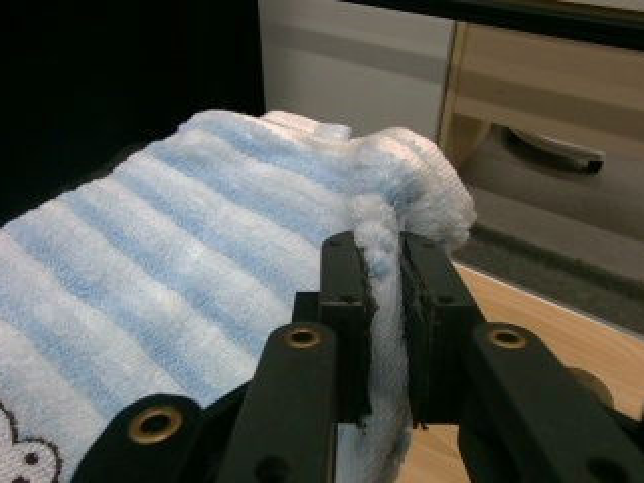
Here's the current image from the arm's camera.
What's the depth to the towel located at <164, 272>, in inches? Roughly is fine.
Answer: Roughly 5 in.
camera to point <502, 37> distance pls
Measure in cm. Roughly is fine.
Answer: Roughly 115 cm.
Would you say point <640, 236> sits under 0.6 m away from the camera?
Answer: no
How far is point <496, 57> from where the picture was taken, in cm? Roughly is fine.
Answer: 119 cm, roughly.
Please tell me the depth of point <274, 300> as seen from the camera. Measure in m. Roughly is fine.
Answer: 0.11 m, roughly.
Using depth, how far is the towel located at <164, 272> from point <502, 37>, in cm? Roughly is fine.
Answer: About 129 cm.
